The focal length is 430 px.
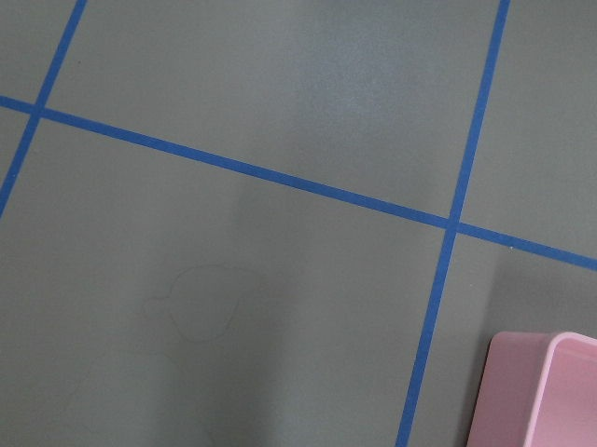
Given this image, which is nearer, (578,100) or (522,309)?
(522,309)

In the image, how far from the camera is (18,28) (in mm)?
413

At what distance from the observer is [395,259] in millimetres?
389

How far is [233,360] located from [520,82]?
373 millimetres

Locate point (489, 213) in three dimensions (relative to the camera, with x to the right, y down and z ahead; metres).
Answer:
(0.174, -0.008, 0.396)

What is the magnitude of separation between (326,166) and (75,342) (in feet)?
0.890

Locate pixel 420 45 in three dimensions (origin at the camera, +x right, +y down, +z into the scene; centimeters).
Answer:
(11.7, -17.1, 41.7)

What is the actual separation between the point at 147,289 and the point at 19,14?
0.974 feet

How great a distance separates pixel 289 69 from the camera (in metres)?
0.411

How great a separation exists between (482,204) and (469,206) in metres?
0.012

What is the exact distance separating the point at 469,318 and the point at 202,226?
252mm

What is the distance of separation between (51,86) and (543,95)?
0.467 m

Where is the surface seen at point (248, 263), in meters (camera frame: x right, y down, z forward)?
(-0.046, 0.037, 0.387)

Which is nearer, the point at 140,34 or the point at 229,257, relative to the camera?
the point at 229,257

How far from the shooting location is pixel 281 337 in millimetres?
379

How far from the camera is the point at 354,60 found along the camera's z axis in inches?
16.29

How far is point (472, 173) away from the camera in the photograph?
1.315ft

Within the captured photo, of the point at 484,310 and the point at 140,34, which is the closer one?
the point at 484,310

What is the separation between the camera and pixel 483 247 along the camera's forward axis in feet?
1.285

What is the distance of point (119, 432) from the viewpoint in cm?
36.6

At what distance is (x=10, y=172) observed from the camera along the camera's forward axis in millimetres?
394
